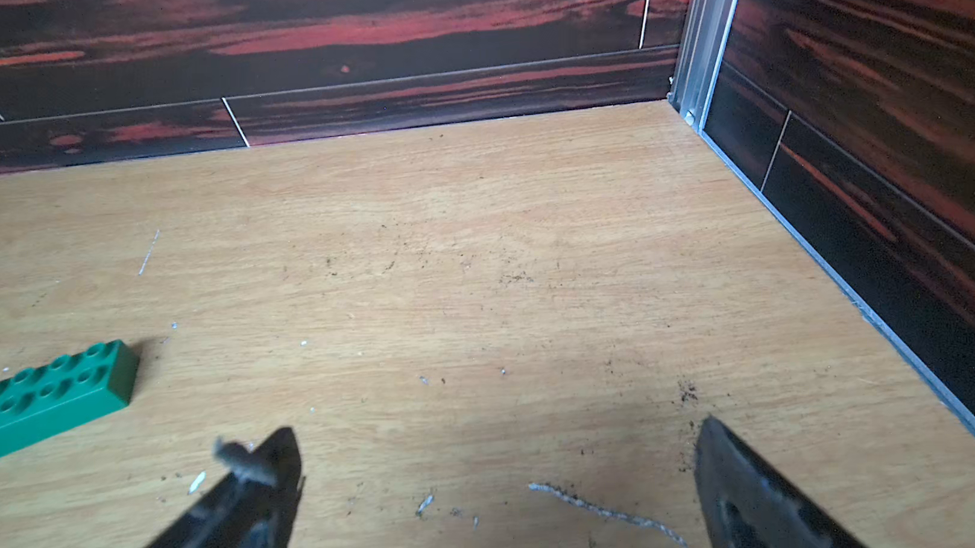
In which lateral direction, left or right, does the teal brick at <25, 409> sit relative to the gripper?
left
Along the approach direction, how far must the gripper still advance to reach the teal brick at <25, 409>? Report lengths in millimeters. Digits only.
79
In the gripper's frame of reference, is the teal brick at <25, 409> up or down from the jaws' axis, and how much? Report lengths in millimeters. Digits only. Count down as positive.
87
